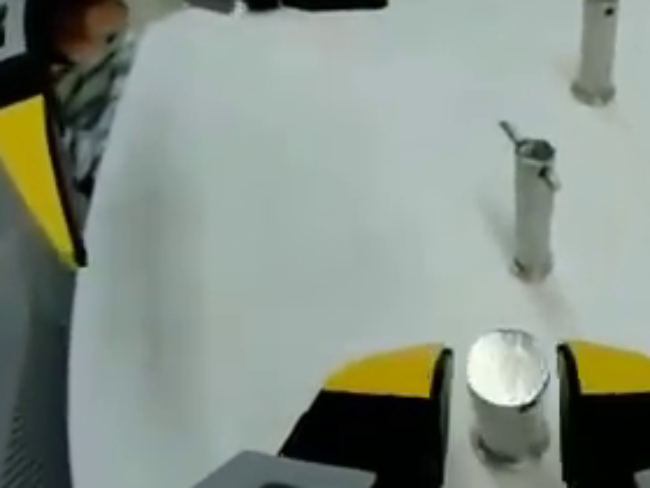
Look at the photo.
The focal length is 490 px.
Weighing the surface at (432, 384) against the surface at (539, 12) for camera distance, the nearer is the surface at (432, 384).
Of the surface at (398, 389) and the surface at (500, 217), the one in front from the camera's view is the surface at (398, 389).
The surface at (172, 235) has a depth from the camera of 262 mm.
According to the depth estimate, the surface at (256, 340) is 207 mm from the camera.
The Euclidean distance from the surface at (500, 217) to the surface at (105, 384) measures 202 mm.
